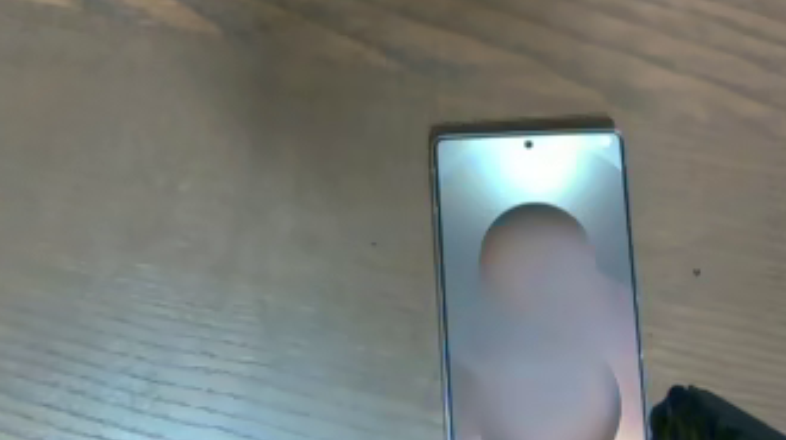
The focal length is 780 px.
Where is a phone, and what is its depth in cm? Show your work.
Pixel: (529, 179)
Edges: (441, 347), (638, 335)
Apparent size = √((638 - 441)² + (347 - 335)²) = 197 px
Actual size ≈ 7.7 cm
Distance = focal length · actual size / apparent size = 780 · 7.7 / 197 = 30.5 cm
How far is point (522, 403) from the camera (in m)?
0.294
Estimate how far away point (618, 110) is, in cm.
31.9
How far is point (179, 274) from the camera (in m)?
0.304
